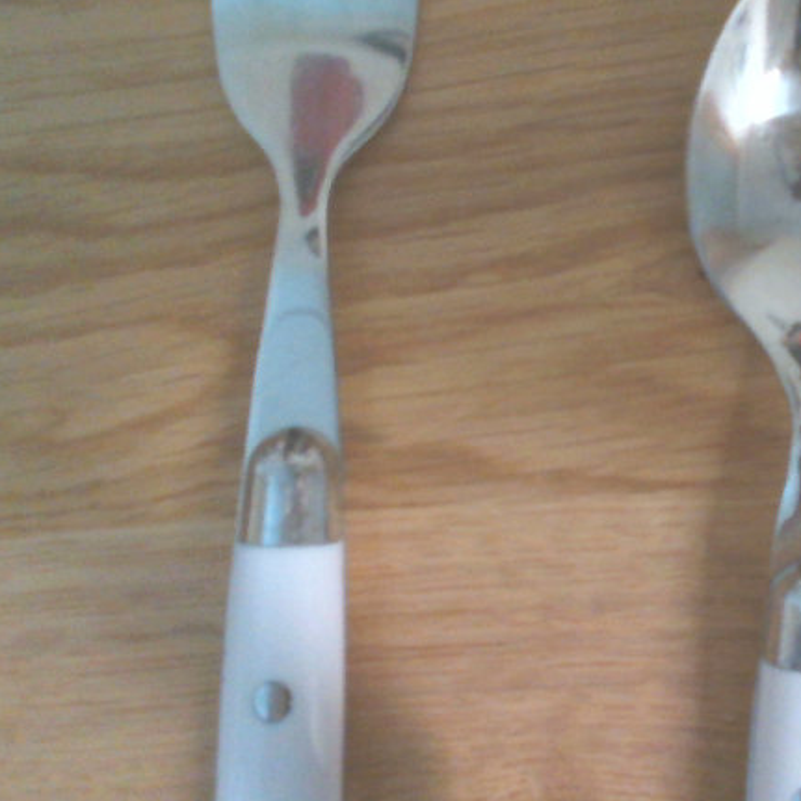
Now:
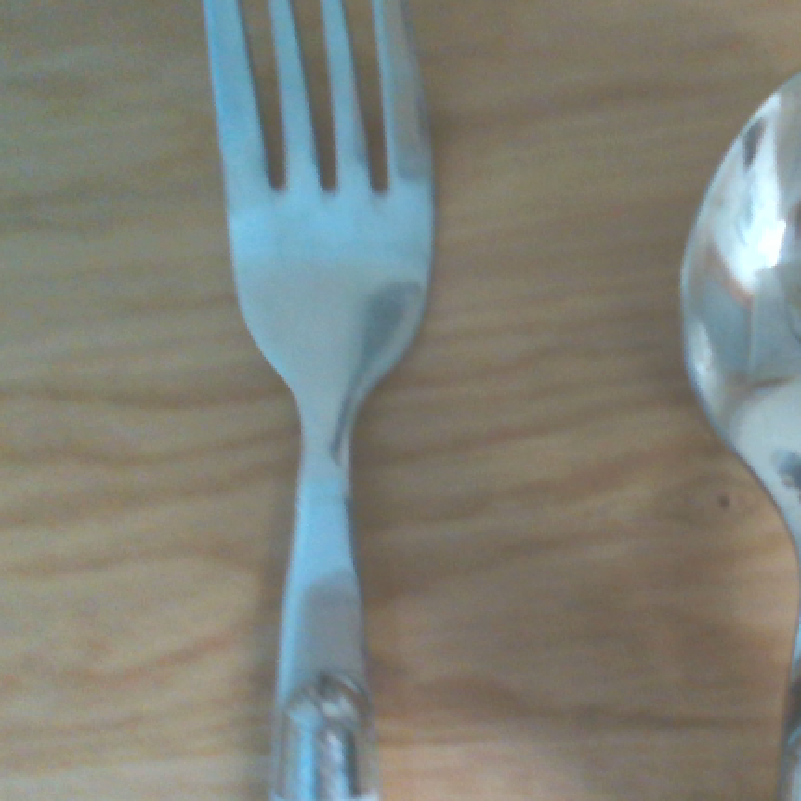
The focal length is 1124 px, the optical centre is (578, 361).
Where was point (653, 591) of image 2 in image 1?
[632, 367]
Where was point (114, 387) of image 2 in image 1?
[86, 160]
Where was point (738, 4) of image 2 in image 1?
out of view
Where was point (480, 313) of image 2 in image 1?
[458, 86]
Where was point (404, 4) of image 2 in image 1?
out of view
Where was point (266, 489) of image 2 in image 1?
[243, 265]
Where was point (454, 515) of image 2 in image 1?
[433, 292]
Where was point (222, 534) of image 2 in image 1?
[199, 309]
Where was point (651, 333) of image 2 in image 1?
[630, 108]
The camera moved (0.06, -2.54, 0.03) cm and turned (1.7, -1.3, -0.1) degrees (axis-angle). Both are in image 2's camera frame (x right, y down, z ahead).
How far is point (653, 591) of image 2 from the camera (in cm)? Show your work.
In image 1: (632, 367)
Lens distortion: small
With the camera's turn undone = (632, 367) rotated by (-1.7, 1.3, 0.1) degrees = (658, 401)
Parallax in y = 401 − 591 = -190 px
Pixels from centre = 401 − 361 = 40 px
Depth = (focal length × move down − pixels from centre × move ahead) / parallax = (1124 × (-2.54) − 40 × 0.03) / (-190) = (-2854.96 − 1.2) / (-190) = -2856.16 / (-190) = 15.0 cm
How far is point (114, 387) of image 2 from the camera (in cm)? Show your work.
In image 1: (86, 160)
Lens distortion: small
With the camera's turn undone = (86, 160) rotated by (-1.7, 1.3, 0.1) degrees = (119, 195)
Parallax in y = 195 − 387 = -192 px
Pixels from centre = 195 − 361 = -166 px
Depth = (focal length × move down − pixels from centre × move ahead) / parallax = (1124 × (-2.54) − (-166) × 0.03) / (-192) = (-2854.96 − (-4.98)) / (-192) = -2849.98 / (-192) = 14.8 cm
